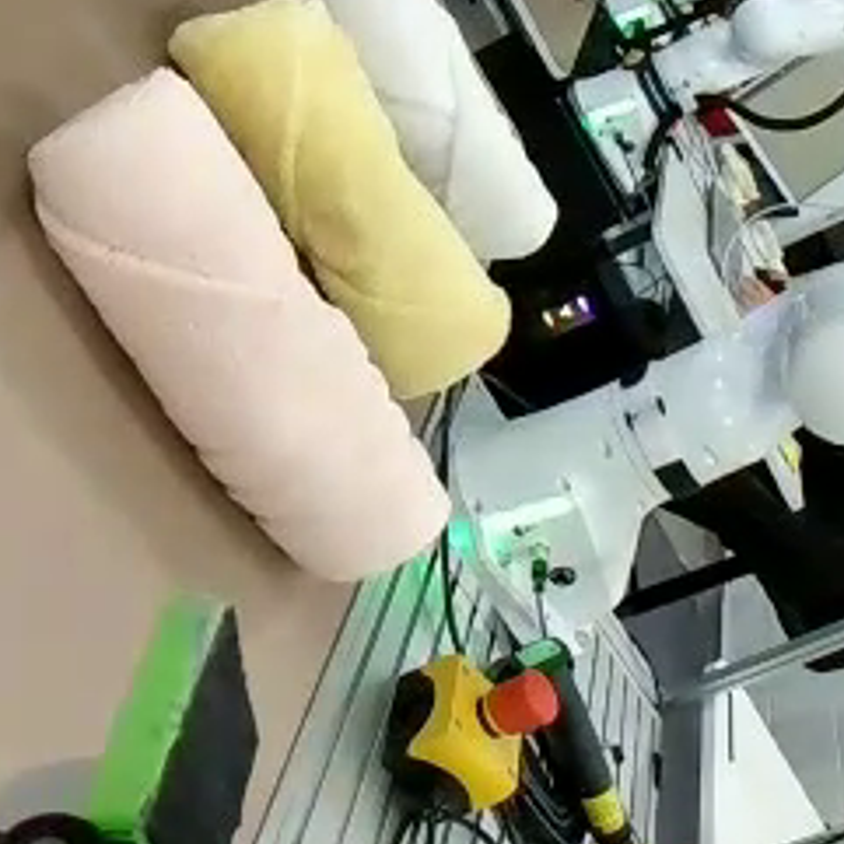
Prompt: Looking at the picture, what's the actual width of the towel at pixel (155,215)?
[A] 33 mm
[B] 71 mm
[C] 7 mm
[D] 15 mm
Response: B

